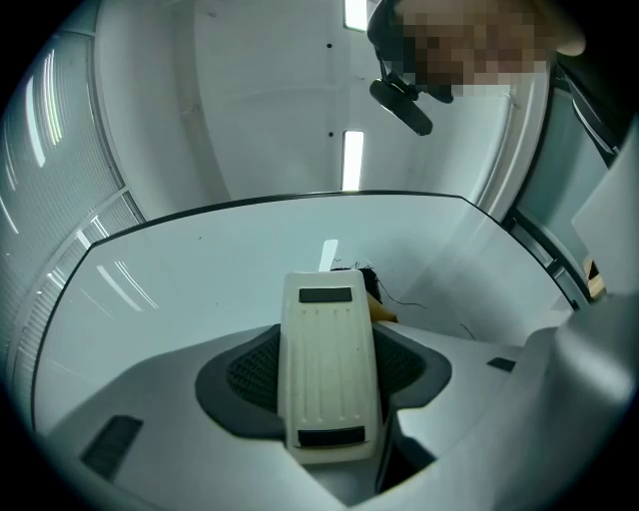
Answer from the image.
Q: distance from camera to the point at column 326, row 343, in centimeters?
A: That's 6.8 cm.
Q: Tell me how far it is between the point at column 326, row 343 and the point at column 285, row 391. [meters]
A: Best guess: 0.033 m.
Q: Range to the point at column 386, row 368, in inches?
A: I'd say 2.4 in.
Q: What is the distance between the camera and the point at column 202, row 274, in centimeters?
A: I'd estimate 12.5 cm.
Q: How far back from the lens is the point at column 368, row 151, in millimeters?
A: 1494 mm.
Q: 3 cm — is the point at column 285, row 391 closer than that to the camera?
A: no
